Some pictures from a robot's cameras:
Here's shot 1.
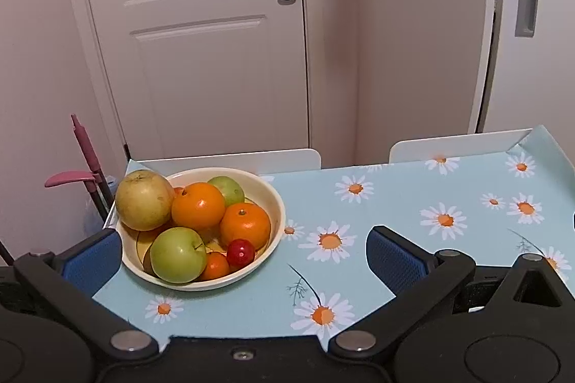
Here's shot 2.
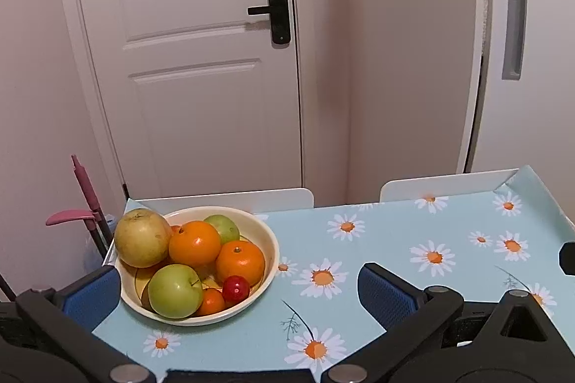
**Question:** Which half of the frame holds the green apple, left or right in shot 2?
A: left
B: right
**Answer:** A

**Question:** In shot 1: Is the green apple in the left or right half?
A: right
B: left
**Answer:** B

